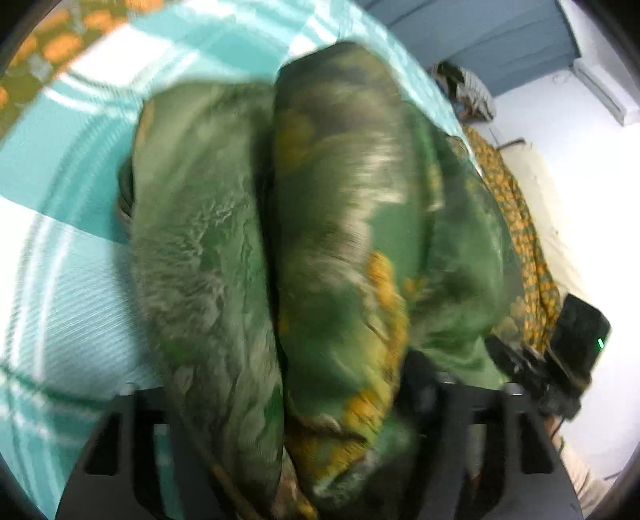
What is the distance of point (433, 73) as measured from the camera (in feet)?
5.574

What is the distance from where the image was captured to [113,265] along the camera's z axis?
3.47 inches

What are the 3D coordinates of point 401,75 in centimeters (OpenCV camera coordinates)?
(31.4, -68.7, 66.8)

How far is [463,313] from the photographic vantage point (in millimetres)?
122

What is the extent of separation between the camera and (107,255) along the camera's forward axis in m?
0.085

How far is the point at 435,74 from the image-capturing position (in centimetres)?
169.7

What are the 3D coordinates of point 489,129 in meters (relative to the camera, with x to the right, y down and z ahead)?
(1.861, -1.442, 1.863)

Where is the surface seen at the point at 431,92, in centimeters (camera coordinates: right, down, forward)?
(60.1, -89.1, 95.5)

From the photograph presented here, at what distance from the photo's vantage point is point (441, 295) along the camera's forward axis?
0.123m

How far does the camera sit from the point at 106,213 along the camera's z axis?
8.8cm

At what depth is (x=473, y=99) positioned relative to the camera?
1672mm

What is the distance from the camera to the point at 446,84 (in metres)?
1.707
